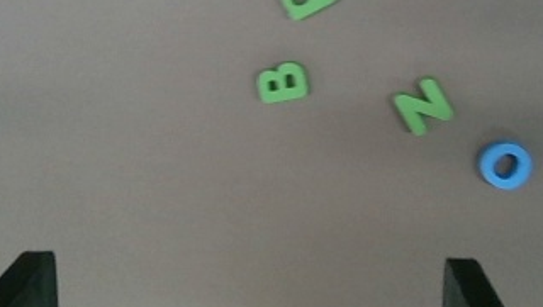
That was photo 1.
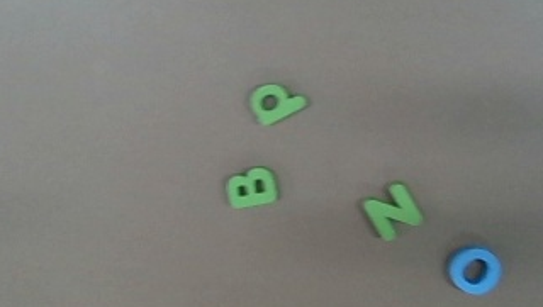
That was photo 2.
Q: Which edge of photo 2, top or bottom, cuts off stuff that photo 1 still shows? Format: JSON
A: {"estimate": "bottom"}
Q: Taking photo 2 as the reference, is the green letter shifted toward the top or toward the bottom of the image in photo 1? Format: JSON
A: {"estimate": "toward the top"}
